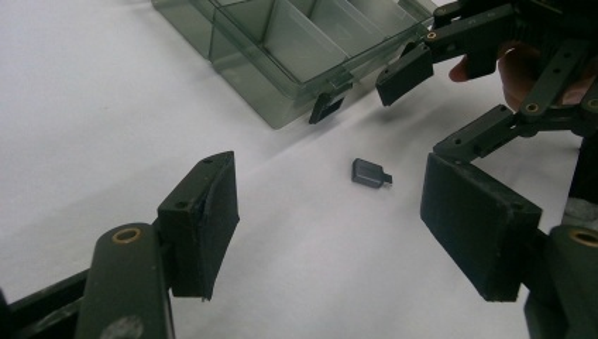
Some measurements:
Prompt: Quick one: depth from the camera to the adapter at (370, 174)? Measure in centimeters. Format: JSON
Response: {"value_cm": 18.8}

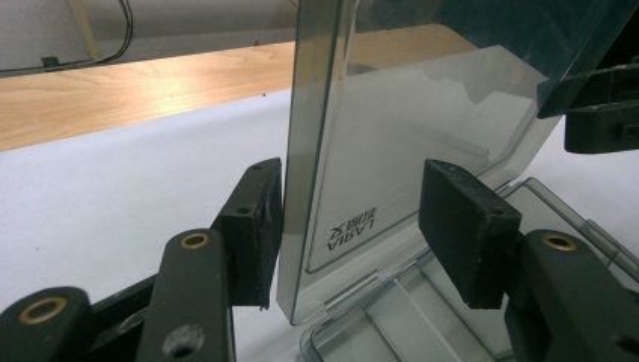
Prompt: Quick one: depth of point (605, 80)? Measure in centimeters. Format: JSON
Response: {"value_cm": 19.6}

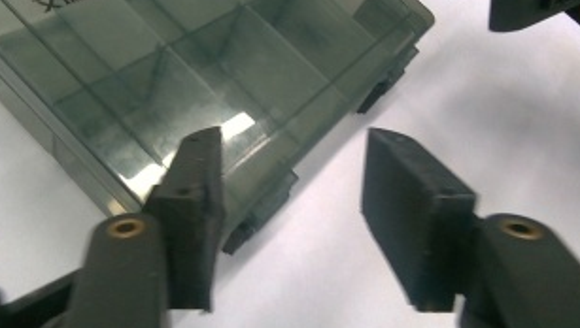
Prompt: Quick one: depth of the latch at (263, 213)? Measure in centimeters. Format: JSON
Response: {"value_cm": 14.6}

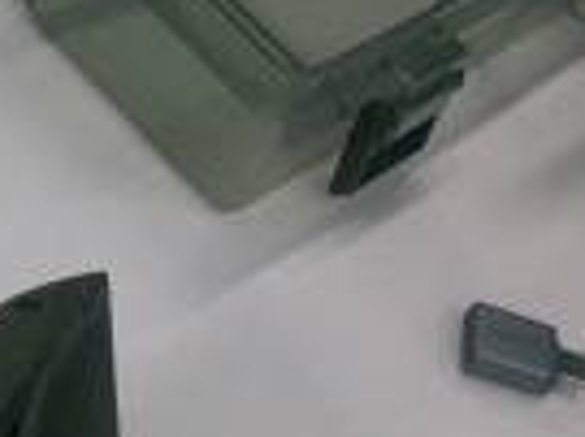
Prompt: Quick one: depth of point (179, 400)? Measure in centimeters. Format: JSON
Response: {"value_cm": 16.2}

